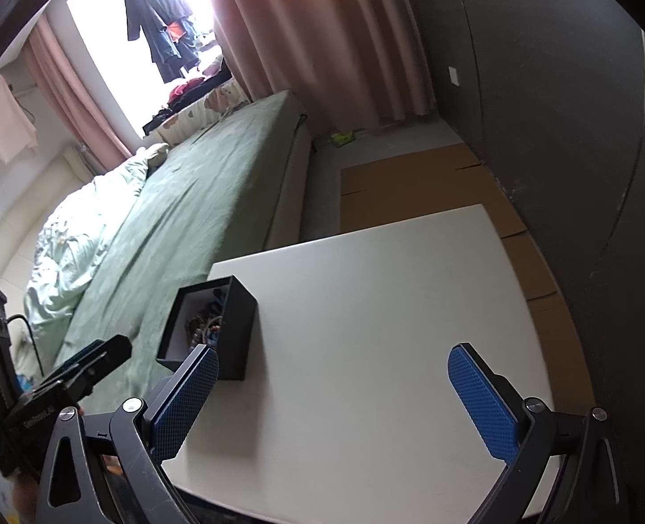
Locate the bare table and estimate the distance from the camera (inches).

[372, 296], 11.8 in

